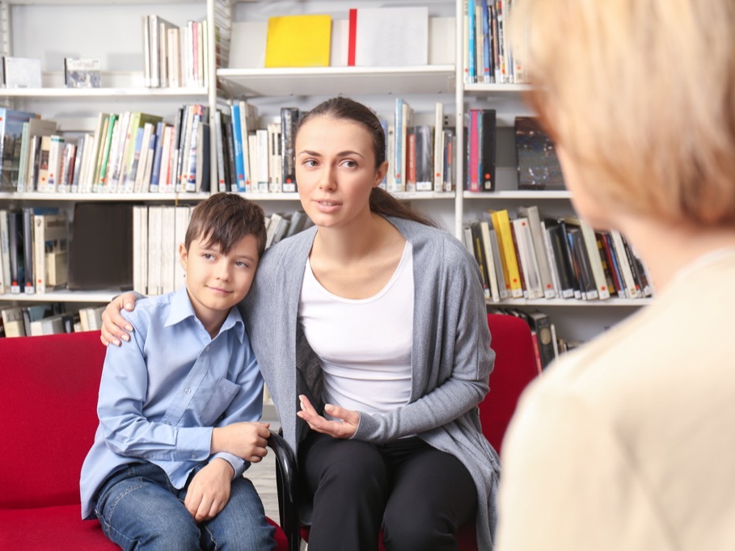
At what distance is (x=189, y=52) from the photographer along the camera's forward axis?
123 inches

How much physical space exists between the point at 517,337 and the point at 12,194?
2.34 metres

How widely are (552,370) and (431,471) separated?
3.52 feet

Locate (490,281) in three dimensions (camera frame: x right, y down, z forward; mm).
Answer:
(487, 24, 3057)

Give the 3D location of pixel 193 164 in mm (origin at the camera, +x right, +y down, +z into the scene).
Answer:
(-692, -443, 3089)

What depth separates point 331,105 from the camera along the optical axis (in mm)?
1685

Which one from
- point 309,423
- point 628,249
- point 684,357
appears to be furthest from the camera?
point 628,249

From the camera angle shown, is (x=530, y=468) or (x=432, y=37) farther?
(x=432, y=37)

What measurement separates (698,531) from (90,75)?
3.31 m

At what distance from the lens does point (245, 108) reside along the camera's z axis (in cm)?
313

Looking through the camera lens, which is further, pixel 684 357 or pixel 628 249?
pixel 628 249

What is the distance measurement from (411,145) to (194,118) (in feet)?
2.85

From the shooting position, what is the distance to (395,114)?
3106mm

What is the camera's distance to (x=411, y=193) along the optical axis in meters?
3.07

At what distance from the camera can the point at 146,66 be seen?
3.10m

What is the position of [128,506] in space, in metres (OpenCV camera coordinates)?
(-0.44, 0.43, 1.45)

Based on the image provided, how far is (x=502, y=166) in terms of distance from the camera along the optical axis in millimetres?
3433

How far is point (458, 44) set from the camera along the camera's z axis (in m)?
2.99

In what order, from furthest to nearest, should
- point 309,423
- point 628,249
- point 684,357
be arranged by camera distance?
1. point 628,249
2. point 309,423
3. point 684,357

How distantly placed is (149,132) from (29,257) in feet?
2.48

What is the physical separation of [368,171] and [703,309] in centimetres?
128

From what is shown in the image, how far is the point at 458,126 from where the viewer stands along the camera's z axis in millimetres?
3028

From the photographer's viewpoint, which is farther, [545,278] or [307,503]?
[545,278]
